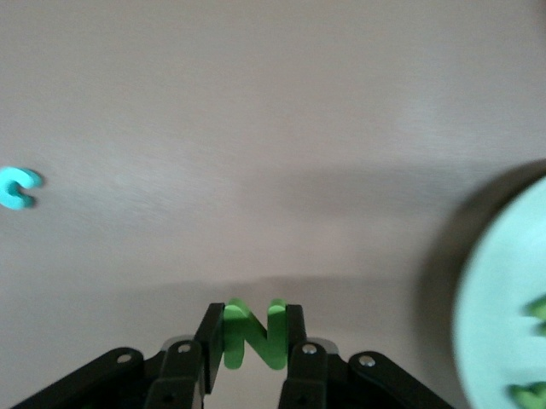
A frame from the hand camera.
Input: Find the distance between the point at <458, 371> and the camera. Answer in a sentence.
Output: I'd estimate 211 millimeters.
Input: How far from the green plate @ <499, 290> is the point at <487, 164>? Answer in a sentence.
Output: The distance is about 79 millimeters.
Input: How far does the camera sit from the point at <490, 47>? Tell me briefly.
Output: About 198 millimeters.
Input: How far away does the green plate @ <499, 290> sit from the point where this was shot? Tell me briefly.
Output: Looks like 202 millimeters.
